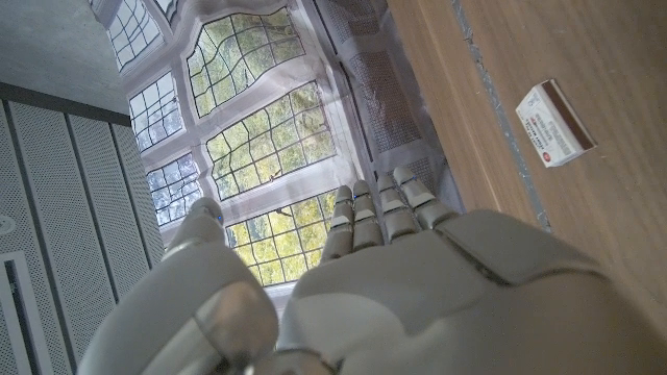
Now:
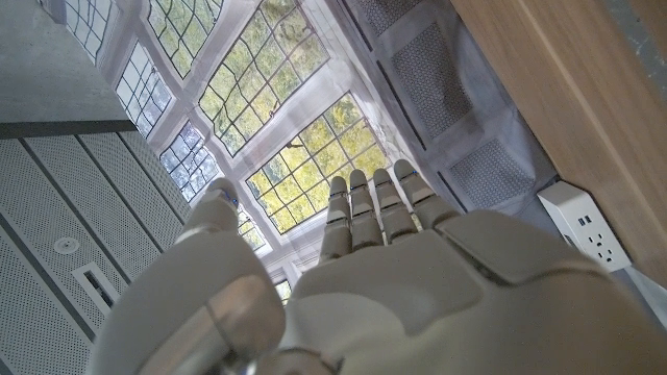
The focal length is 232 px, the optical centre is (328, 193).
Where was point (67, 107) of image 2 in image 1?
[69, 87]
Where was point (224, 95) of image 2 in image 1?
[233, 145]
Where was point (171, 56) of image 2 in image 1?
[196, 96]
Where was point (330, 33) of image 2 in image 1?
[342, 136]
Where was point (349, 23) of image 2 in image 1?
[359, 134]
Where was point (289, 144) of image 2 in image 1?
[279, 210]
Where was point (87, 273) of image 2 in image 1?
[7, 262]
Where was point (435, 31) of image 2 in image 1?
[425, 164]
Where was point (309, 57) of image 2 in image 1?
[318, 147]
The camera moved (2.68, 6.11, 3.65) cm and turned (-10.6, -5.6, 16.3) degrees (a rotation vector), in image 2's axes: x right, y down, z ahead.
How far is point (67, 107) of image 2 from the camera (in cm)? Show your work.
Same point in image 1: (69, 87)
Lens distortion: small, but non-square pixels can throw off triangulation
Depth ≈ 118.2 cm
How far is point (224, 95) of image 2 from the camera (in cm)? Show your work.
Same point in image 1: (233, 145)
Lens distortion: small, but non-square pixels can throw off triangulation
Depth ≈ 56.1 cm
